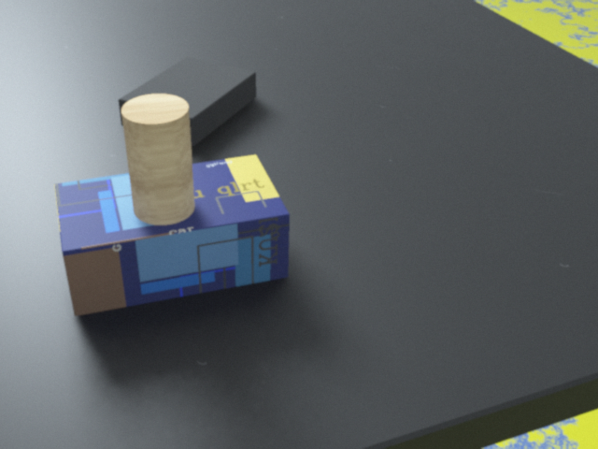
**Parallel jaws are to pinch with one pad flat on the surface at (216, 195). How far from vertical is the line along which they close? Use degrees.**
0°

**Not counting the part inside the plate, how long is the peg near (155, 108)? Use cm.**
6.1 cm

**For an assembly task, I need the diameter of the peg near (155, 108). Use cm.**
3.4 cm

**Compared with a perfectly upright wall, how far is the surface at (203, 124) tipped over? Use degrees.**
0°

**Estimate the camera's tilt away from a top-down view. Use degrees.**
55°

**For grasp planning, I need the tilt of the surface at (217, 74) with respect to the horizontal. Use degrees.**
0°

